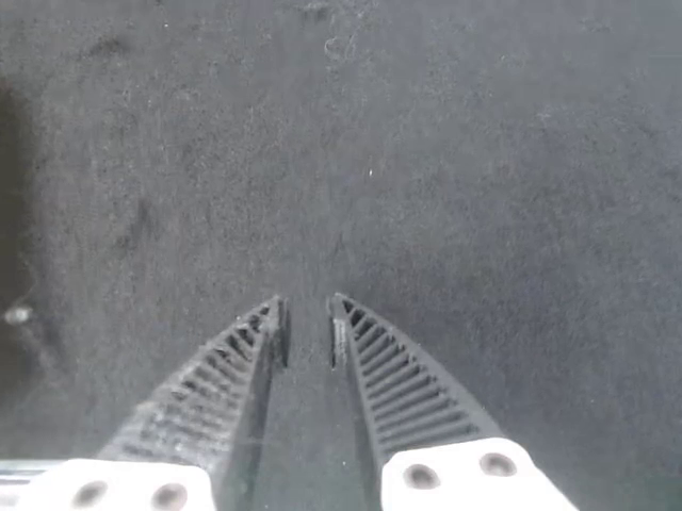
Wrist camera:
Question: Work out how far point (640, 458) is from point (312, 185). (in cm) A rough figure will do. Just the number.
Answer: 15

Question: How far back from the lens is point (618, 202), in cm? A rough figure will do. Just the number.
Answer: 20

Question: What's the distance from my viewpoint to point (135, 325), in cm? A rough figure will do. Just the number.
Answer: 17

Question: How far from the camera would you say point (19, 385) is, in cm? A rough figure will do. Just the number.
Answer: 16

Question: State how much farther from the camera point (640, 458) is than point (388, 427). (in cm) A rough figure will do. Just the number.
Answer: 8

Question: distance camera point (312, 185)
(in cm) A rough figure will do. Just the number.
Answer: 19

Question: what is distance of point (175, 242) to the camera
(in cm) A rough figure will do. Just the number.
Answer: 18

